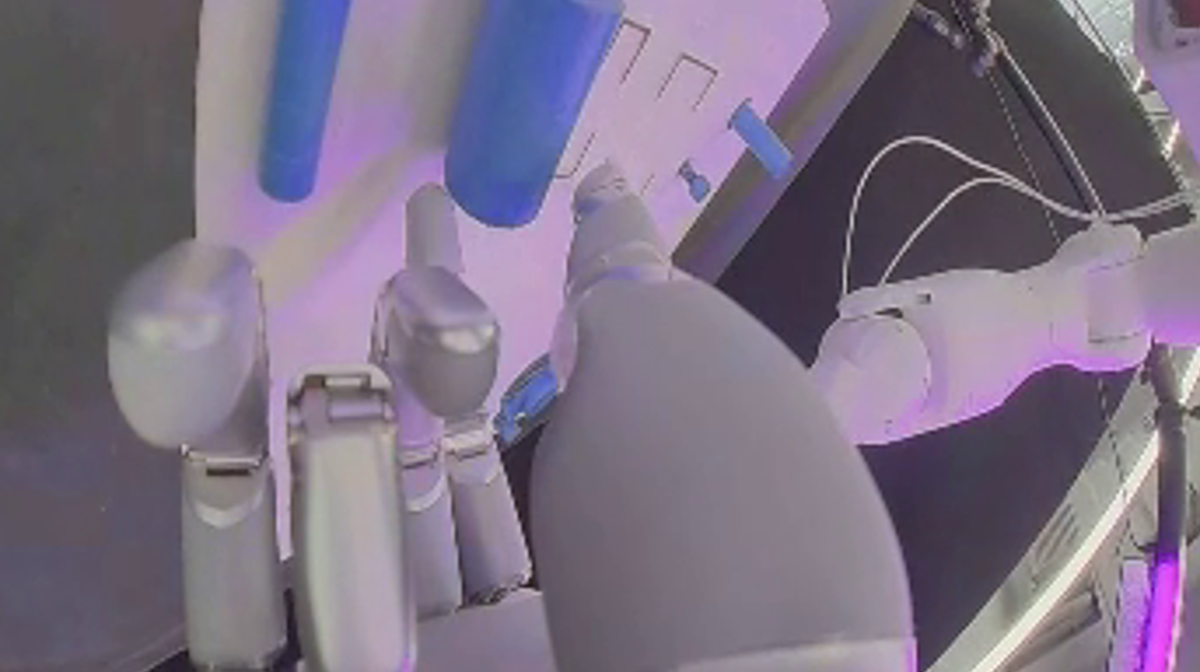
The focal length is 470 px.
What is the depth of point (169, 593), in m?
0.22
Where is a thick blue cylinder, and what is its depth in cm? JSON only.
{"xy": [547, 26], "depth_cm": 9.9}
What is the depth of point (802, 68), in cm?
33.4
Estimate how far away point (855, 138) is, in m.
0.62
